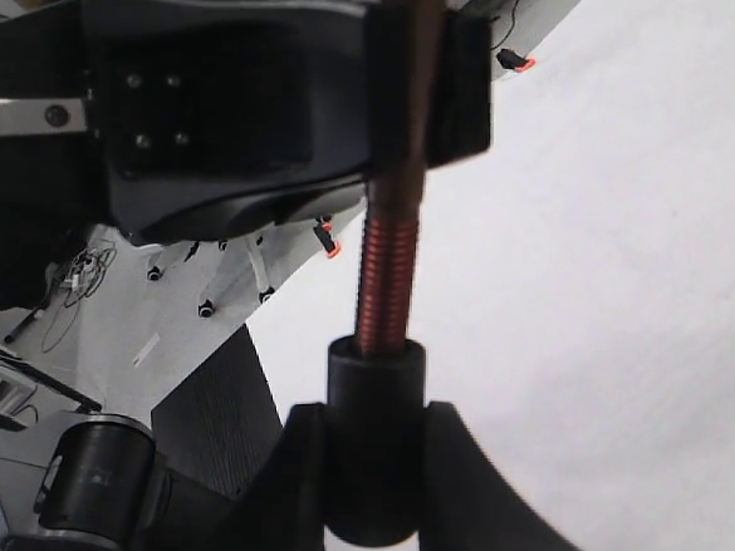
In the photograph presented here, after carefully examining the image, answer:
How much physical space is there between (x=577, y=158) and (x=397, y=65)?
0.470 metres

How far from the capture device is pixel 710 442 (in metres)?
0.335

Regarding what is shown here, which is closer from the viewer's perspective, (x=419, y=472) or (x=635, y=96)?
(x=419, y=472)

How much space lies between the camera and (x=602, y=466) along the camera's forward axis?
36.4 cm

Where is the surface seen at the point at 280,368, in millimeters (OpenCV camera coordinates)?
(-87, 93, 620)

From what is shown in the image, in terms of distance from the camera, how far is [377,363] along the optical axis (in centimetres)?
10.5

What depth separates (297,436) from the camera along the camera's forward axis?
101 mm

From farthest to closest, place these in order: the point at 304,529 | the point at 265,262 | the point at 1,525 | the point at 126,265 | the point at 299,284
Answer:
the point at 126,265 > the point at 265,262 > the point at 299,284 > the point at 1,525 > the point at 304,529

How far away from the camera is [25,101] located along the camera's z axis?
5.35 inches

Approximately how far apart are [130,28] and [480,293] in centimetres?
41.7

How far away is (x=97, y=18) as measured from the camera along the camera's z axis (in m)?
0.118

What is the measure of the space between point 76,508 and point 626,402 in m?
0.349

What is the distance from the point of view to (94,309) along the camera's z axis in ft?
11.354

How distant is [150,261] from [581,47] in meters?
3.071

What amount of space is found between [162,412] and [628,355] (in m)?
0.524

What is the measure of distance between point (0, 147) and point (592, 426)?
348mm

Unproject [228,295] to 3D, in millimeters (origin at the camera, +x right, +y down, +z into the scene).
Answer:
(-575, 82, 2551)

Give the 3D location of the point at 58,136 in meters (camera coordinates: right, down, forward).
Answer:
(-0.070, -0.032, 0.140)

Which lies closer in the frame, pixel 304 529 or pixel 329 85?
pixel 304 529

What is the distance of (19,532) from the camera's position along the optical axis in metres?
0.385

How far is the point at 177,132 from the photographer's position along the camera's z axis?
4.81 inches

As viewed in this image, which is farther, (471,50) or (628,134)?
(628,134)

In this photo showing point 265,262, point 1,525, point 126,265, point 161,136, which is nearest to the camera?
point 161,136
